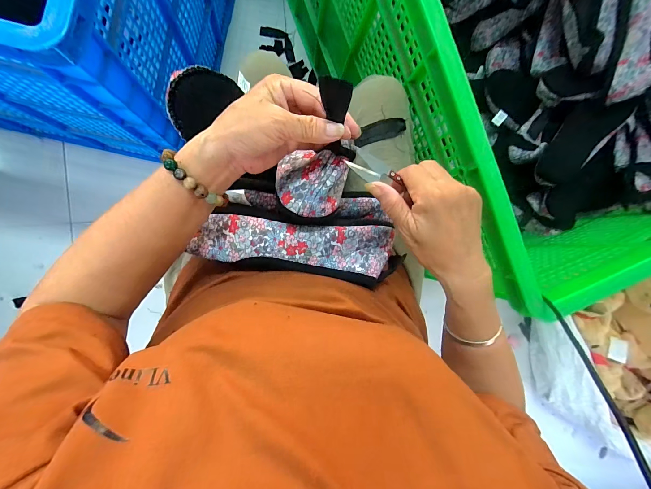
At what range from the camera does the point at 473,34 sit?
2.248 ft

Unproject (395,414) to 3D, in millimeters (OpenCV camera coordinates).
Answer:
(46, 111, 192)

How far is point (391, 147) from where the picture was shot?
0.426m

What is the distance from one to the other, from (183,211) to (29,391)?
0.149m

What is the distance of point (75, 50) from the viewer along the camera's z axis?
32.4cm

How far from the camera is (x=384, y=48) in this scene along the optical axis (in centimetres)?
49.3

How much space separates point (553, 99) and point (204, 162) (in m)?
0.701

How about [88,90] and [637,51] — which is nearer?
[88,90]

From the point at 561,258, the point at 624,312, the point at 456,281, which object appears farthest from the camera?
the point at 624,312

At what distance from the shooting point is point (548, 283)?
1.403 feet

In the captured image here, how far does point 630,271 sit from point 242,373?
49.3 cm

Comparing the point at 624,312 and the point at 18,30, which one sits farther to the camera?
the point at 624,312

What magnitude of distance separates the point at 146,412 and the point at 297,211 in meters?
0.190

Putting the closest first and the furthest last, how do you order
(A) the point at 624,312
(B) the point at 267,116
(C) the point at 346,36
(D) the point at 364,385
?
1. (D) the point at 364,385
2. (B) the point at 267,116
3. (C) the point at 346,36
4. (A) the point at 624,312

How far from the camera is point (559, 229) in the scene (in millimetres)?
665

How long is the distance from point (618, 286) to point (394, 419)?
39.0cm

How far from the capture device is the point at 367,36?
52.3 centimetres

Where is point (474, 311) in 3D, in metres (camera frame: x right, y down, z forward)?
(0.138, 0.062, 0.273)

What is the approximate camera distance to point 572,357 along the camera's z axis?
830 mm

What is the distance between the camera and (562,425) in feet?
3.114

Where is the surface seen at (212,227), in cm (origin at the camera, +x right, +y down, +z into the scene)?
(-12.0, -1.8, 31.2)

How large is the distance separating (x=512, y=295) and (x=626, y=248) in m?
0.248

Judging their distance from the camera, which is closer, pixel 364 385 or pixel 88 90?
pixel 364 385
